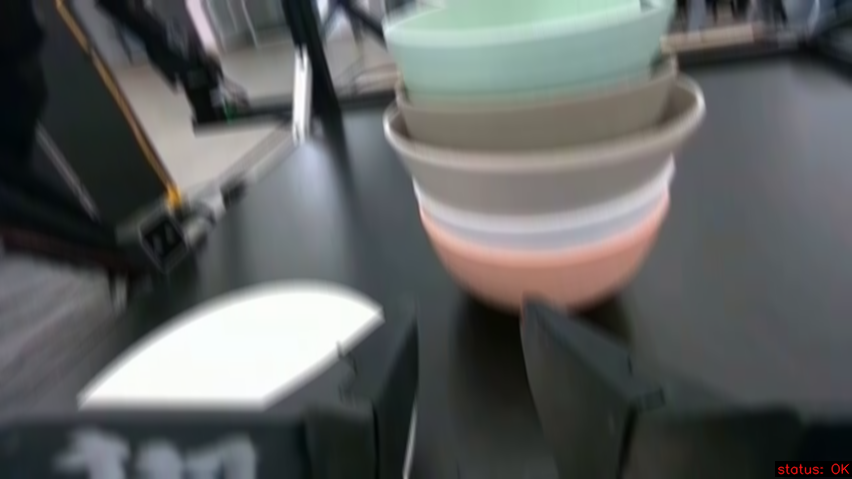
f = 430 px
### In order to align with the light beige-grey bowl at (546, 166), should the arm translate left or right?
right

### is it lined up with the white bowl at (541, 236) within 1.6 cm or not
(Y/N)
N

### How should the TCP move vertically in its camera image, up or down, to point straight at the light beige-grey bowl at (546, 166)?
up

